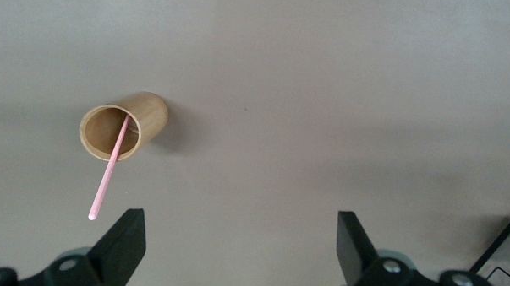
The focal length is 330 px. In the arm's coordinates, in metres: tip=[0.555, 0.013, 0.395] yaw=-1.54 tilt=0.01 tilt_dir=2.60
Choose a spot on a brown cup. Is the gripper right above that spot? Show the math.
Brown cup: pixel (117, 126)
Going straight down, the gripper lands at: (259, 105)
Error right in the image ≈ -0.225 m
Error up in the image ≈ -0.025 m
Image right, in the arm's axes = (cos(yaw), sin(yaw)) = (cos(-1.54), sin(-1.54)) = (0.031, -1.000)
Image up, in the arm's axes = (-sin(yaw), cos(yaw)) = (1.000, 0.031)
Move = error right · image right + error up · image up = -0.225 · (0.031, -1.000) + (-0.025) · (1.000, 0.031) = (-0.032, 0.224) m
Goal = tip + move = (0.555, 0.013) + (-0.032, 0.224) = (0.523, 0.237) m
Length of the move = √((-0.032)² + 0.224²) = 0.226 m
Lined up (within 0.02 m)? 0.226 ≥ 0.02, so no
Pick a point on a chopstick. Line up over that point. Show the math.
Chopstick: pixel (110, 170)
Going straight down, the gripper lands at: (259, 105)
Error right in the image ≈ -0.189 m
Error up in the image ≈ -0.061 m
Image right, in the arm's axes = (cos(yaw), sin(yaw)) = (cos(-1.54), sin(-1.54)) = (0.031, -1.000)
Image up, in the arm's axes = (-sin(yaw), cos(yaw)) = (1.000, 0.031)
Move = error right · image right + error up · image up = -0.189 · (0.031, -1.000) + (-0.061) · (1.000, 0.031) = (-0.067, 0.187) m
Goal = tip + move = (0.555, 0.013) + (-0.067, 0.187) = (0.488, 0.200) m
Length of the move = √((-0.067)² + 0.187²) = 0.199 m
Lined up before the move (within 0.02 m)? 0.199 ≥ 0.02, so no
